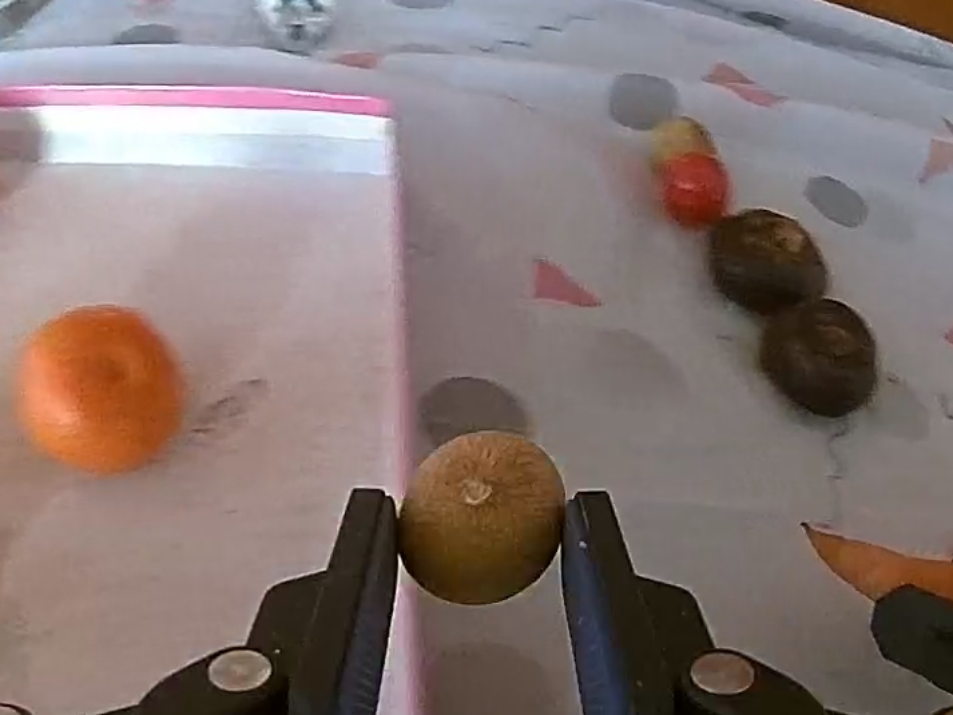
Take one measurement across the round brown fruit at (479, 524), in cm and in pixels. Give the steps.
True size ≈ 2.6 cm
Edge pixels: (471, 605), (490, 432)
Size in pixels = √((490 - 471)² + (605 - 432)²) = 174 px
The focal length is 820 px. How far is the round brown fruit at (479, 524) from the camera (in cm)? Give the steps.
Distance from the camera = focal length × true size / size in pixels = 820 × 2.6 / 174 = 12.3 cm
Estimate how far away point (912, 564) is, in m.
0.169
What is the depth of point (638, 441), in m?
0.227
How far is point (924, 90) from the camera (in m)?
0.433
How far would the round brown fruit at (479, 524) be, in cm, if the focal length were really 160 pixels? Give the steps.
Distance from the camera = focal length × true size / size in pixels = 160 × 2.6 / 174 = 2.4 cm
